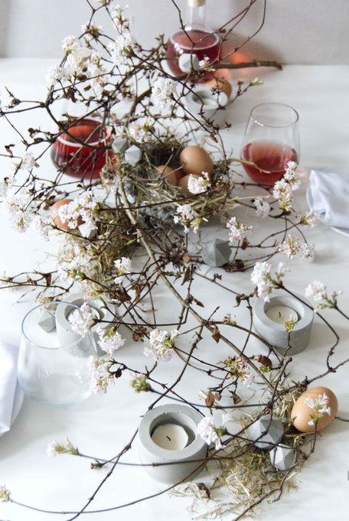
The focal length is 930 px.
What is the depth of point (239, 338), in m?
1.171
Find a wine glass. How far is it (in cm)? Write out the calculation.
Pixel: (53, 357)
Edges: (44, 304), (62, 406)
Size in pixels = sqrt((62 - 44)**2 + (406 - 304)**2) = 104 px
Actual size ~ 11.7 cm
Depth = focal length * actual size / size in pixels = 930 * 11.7 / 104 = 104.6 cm
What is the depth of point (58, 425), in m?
1.060
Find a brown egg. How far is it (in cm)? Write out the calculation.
Pixel: (307, 411)
Edges: (294, 425), (334, 393)
Size in pixels = sqrt((334 - 294)**2 + (425 - 393)**2) = 51 px
Actual size ~ 5.7 cm
Depth = focal length * actual size / size in pixels = 930 * 5.7 / 51 = 103.9 cm
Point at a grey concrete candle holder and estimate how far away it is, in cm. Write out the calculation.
Pixel: (167, 456)
Edges: (170, 404), (172, 483)
Size in pixels = sqrt((172 - 170)**2 + (483 - 404)**2) = 79 px
Actual size ~ 8.5 cm
Depth = focal length * actual size / size in pixels = 930 * 8.5 / 79 = 100.1 cm
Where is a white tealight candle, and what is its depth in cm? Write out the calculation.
Pixel: (170, 437)
Edges: (152, 434), (187, 439)
Size in pixels = sqrt((187 - 152)**2 + (439 - 434)**2) = 35 px
Actual size ~ 3.9 cm
Depth = focal length * actual size / size in pixels = 930 * 3.9 / 35 = 103.6 cm
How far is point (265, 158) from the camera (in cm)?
140.1
